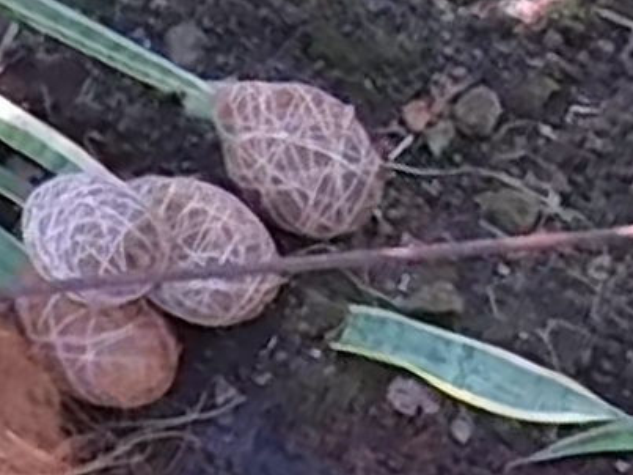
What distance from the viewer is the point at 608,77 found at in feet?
2.621

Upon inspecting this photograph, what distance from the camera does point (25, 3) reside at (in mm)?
759

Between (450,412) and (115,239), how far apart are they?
217 mm

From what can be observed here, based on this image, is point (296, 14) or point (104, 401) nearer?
point (104, 401)

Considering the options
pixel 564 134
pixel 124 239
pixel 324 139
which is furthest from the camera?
pixel 564 134

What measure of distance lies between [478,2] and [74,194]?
350 mm

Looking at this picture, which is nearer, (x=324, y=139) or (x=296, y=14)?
(x=324, y=139)

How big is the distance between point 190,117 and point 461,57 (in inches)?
7.39

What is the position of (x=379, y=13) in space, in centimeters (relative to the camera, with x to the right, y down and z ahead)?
(4.4, -15.8, 83.8)

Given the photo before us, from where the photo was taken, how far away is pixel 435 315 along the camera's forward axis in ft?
2.311

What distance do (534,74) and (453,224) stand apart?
0.124m

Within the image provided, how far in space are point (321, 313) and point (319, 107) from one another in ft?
0.402

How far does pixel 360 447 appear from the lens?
0.675 meters

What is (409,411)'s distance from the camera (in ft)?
2.241

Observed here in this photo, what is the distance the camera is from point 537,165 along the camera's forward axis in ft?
2.491

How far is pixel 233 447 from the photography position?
2.130 feet

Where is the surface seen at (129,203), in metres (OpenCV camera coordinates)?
(-0.098, -0.018, 0.622)

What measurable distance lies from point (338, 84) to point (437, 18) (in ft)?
0.303

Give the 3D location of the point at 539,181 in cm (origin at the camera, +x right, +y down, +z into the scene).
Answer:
(14.2, -3.5, 75.4)

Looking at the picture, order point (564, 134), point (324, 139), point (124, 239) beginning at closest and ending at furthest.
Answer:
point (124, 239), point (324, 139), point (564, 134)

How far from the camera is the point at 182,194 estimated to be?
684 millimetres

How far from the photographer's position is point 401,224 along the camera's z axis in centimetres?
75.3

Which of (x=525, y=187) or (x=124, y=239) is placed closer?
(x=124, y=239)
